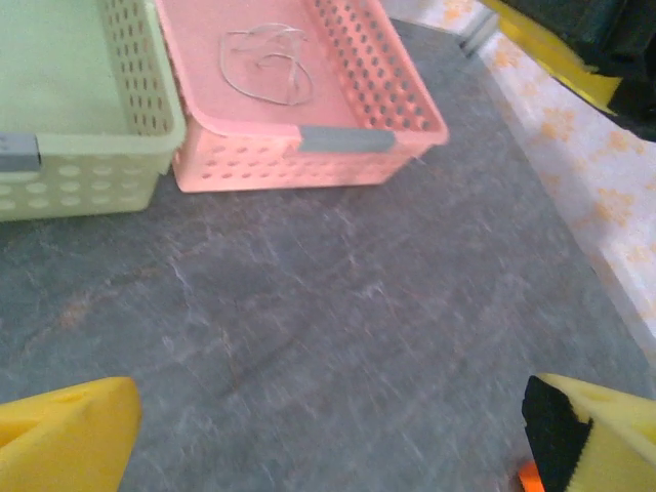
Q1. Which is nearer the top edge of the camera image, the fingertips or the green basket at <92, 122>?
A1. the green basket at <92, 122>

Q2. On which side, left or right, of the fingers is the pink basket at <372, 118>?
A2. right

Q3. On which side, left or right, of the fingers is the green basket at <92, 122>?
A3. left

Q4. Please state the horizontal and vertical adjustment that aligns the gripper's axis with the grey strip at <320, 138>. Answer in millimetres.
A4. left: 6 mm, up: 23 mm

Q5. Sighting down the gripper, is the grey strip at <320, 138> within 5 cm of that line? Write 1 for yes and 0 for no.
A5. 1

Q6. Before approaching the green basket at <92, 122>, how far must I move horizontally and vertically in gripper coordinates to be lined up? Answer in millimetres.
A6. left: 161 mm, up: 30 mm

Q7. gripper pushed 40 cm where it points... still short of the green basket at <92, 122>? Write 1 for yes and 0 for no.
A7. 0

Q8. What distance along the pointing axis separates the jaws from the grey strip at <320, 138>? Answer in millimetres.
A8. 185 mm

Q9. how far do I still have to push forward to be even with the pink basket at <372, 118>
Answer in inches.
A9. 13.2 in

